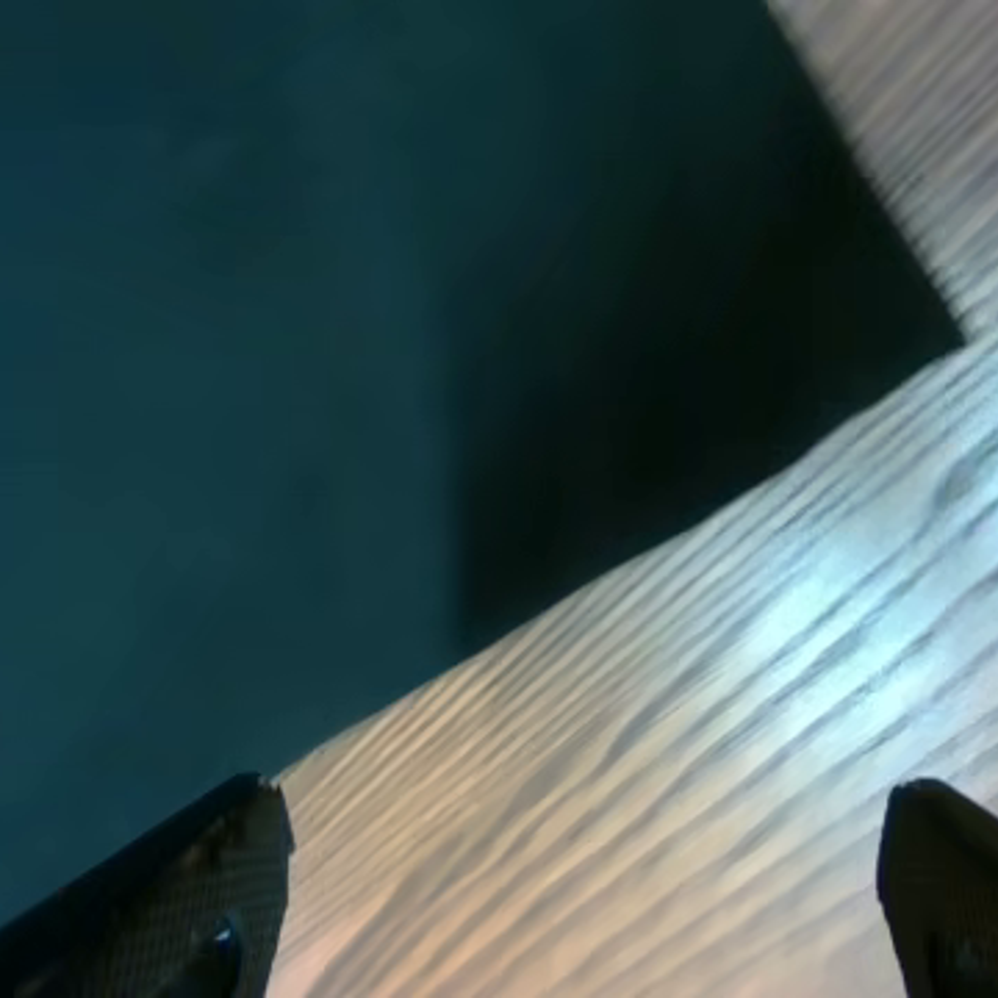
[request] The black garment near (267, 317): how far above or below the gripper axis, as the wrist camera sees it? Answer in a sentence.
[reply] The gripper's vertical error to the black garment near (267, 317), expressed in its own frame, is 3.6 centimetres up.
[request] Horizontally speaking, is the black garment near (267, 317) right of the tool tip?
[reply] no
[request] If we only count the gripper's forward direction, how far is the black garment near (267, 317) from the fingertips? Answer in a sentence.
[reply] Depth-wise, along the approach, the black garment near (267, 317) lies in front of the fingers by 7.6 centimetres.
